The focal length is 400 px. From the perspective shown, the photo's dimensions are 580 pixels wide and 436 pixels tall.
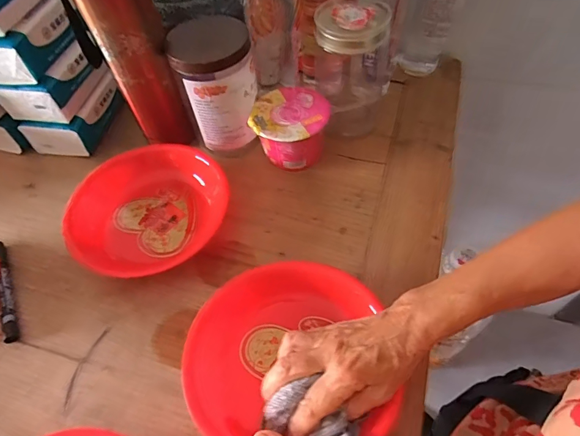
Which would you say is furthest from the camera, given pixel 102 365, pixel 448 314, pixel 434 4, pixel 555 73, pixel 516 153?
pixel 516 153

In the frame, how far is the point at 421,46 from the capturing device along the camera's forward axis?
614mm

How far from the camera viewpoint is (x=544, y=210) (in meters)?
0.870

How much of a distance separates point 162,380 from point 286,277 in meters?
0.158

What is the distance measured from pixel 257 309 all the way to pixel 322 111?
25.4 centimetres

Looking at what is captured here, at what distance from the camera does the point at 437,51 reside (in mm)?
620

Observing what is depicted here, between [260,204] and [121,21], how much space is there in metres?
0.253

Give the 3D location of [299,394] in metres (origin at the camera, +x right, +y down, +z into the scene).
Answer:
(0.008, 0.142, 0.322)

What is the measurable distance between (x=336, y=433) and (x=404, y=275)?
0.187 metres

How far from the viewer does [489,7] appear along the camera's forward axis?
1.916 ft

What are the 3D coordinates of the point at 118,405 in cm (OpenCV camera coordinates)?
(-16.4, 17.9, 38.2)

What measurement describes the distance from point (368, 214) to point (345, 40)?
20.1 cm

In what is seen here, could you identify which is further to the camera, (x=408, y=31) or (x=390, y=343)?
(x=408, y=31)

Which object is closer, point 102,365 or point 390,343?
point 390,343

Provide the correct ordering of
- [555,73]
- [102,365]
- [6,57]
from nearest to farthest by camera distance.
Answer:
[102,365] → [6,57] → [555,73]

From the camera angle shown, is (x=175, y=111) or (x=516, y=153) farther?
(x=516, y=153)

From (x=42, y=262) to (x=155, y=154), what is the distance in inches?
7.38

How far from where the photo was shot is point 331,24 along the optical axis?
1.480 feet

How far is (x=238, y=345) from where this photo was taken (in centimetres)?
39.1

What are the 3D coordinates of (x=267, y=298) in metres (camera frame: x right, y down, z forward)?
(-0.024, 0.083, 0.410)

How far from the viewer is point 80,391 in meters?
0.394

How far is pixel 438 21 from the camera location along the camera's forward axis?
1.902 feet

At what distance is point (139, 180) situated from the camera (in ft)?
1.690
